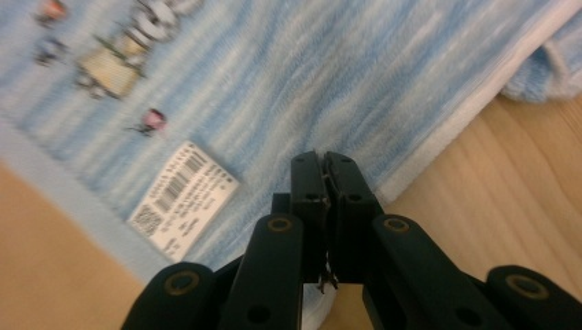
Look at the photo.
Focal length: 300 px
Input: Find the distance between the towel at pixel x=309, y=68 and the camera. (Unit: cm)
Output: The camera is 11.1 cm from the towel at pixel x=309, y=68.
Input: Could you tell me how far apart the towel at pixel x=309, y=68 and the white barcode label at pixel x=181, y=200 really are in cm?
Output: I get 6.8 cm.
Input: How much more distant than the white barcode label at pixel x=181, y=200 is point x=110, y=37 in cm?
Output: By about 2.0 cm.
